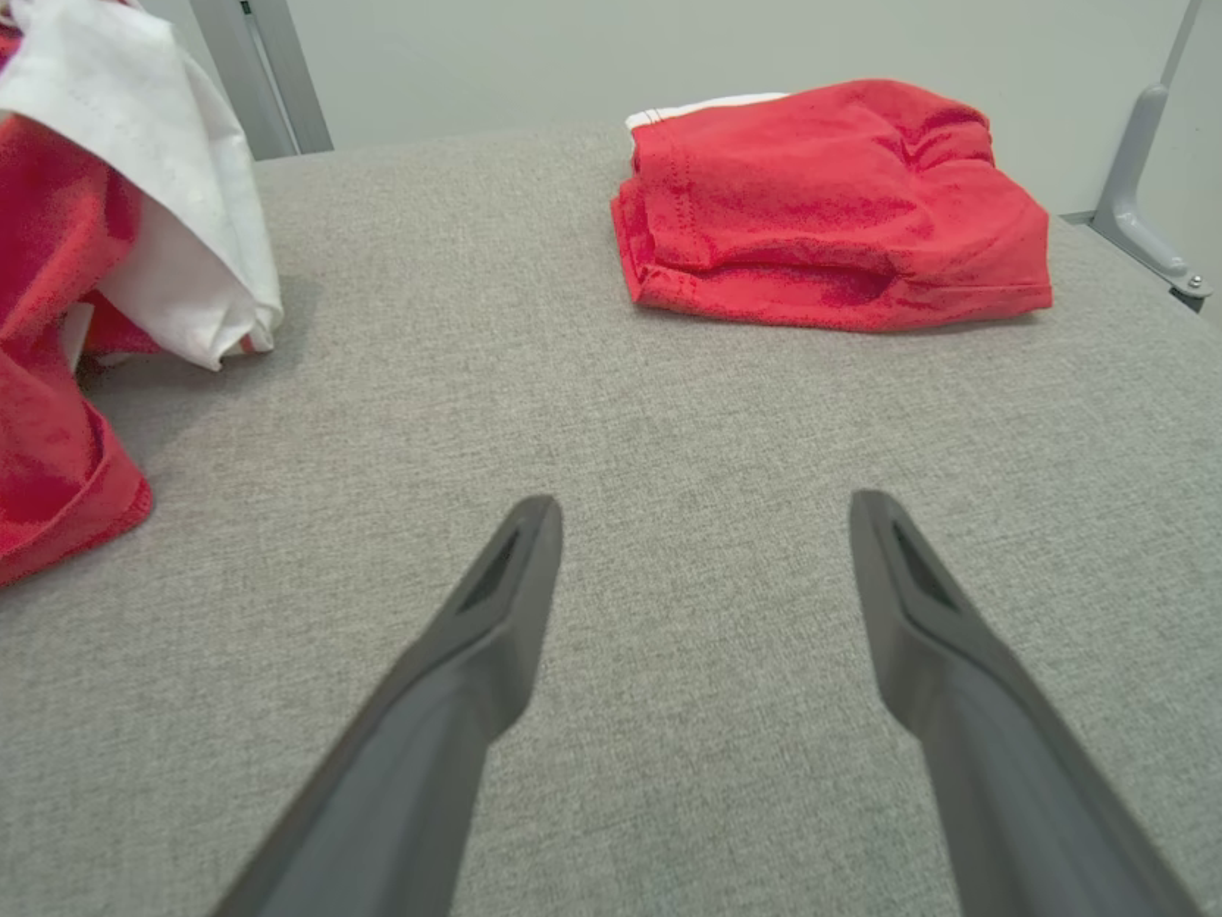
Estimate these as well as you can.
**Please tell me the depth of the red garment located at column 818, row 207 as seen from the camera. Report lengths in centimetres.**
27.1

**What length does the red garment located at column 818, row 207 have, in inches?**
6.4

